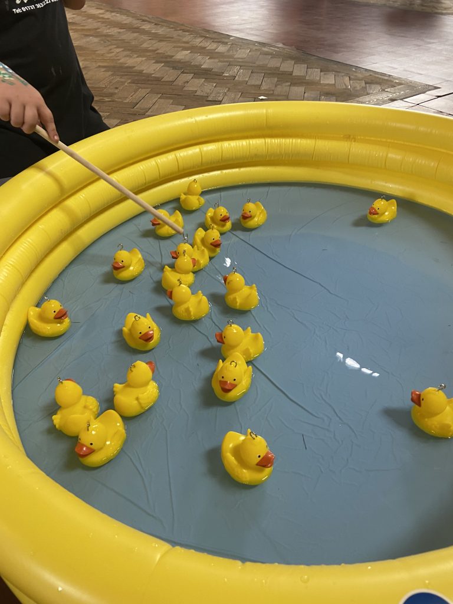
Q1. Before I pick it up, is the yellow rubber duck at (x=101, y=439) wider than 0.1 m?
A1. No

Q2. Figure out whether the yellow rubber duck at (x=101, y=439) or the wooden dowel rod is nearer the camera.
A2. The yellow rubber duck

Q3. Planning a pinch grasp: is the wooden dowel rod narrower than the 0.03 m finger gap?
A3. Yes

Q4. Next, the distance between the wooden dowel rod at (x=108, y=180) and the yellow rubber duck at (x=101, y=439).
A4. 0.54 m

